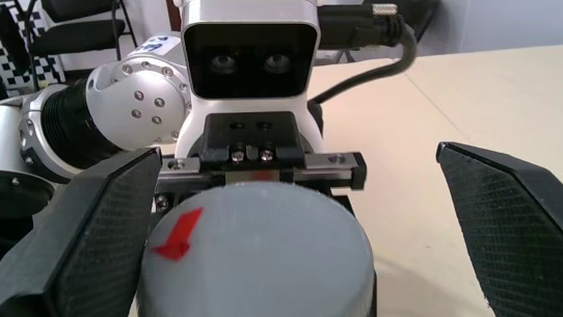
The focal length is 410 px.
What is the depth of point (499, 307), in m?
0.077
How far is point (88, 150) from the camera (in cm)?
25.0
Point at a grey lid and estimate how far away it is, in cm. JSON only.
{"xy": [257, 264], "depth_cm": 7.9}
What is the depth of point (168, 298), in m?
0.075
